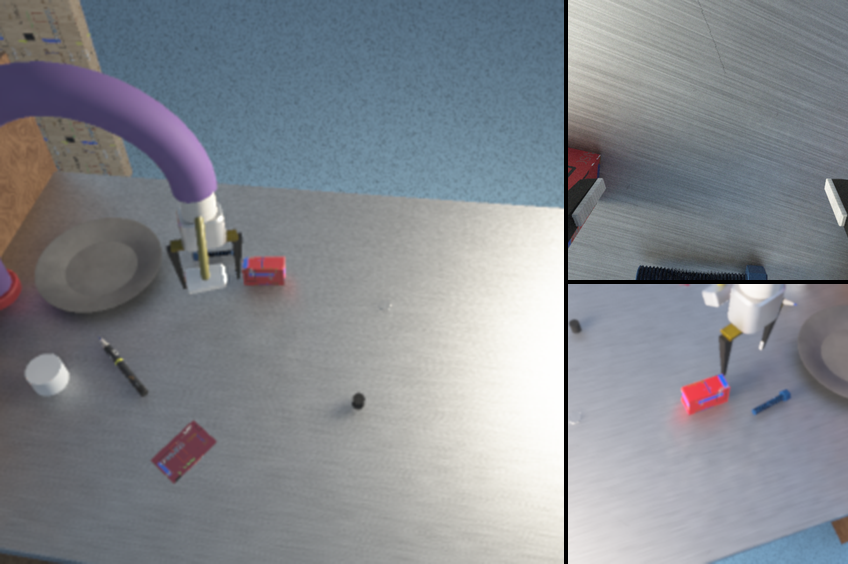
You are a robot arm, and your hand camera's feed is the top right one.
Does the bolt at x=673, y=275 lie on the left-hand or right-hand side of the gripper?
That's left.
Looking down the gripper's axis, how far ahead of the tips is the bolt at x=673, y=275 (m)?
0.016 metres forward.
